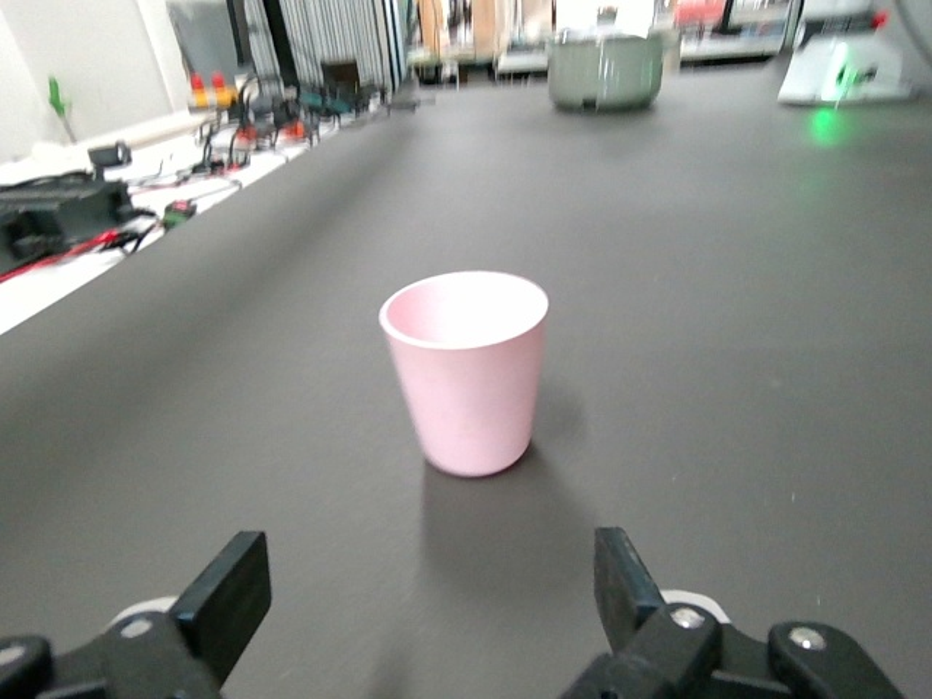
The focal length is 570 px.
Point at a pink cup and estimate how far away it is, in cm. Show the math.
Pixel: (463, 331)
Opposite edges: (451, 272), (512, 462)
Size in the image = sqrt((512 - 451)**2 + (462 - 272)**2) = 200 px
True size ~ 10.1 cm
Depth = focal length * true size / size in the image = 570 * 10.1 / 200 = 28.8 cm
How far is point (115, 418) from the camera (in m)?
0.345
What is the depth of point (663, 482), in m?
0.265
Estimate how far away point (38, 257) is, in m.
0.622
